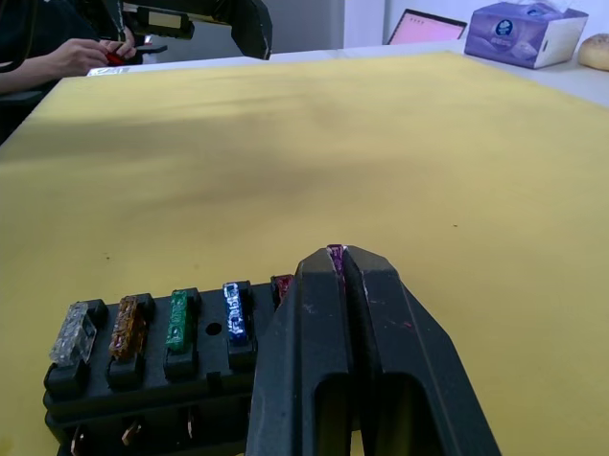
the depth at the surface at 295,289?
around 0.081 meters
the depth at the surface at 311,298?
around 0.072 meters
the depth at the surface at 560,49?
around 0.521 meters
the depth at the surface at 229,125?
around 0.303 meters
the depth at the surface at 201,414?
around 0.111 meters
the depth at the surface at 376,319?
around 0.065 meters
